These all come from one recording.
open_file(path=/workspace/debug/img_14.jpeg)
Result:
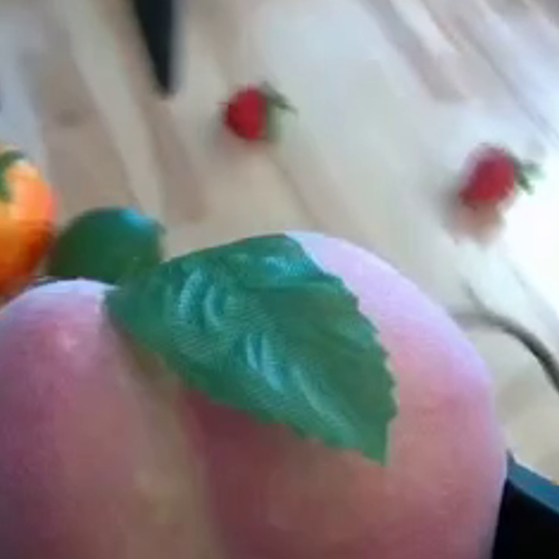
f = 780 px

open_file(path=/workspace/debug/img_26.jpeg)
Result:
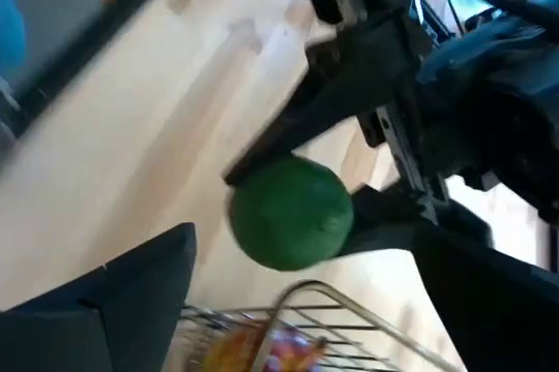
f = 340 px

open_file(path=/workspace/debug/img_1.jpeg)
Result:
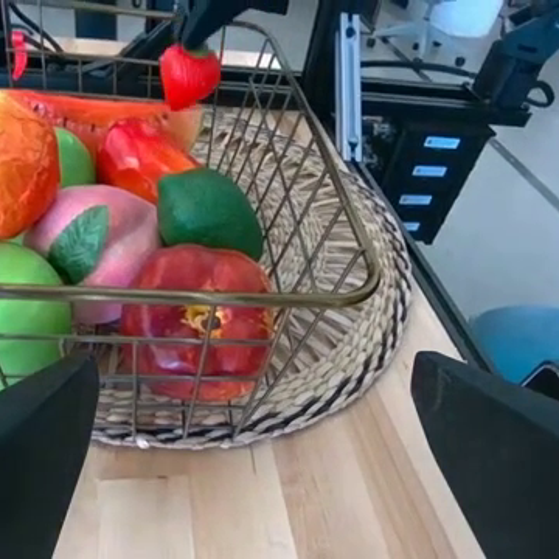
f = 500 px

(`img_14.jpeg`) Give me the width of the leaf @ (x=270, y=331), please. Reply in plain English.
32 millimetres or so.
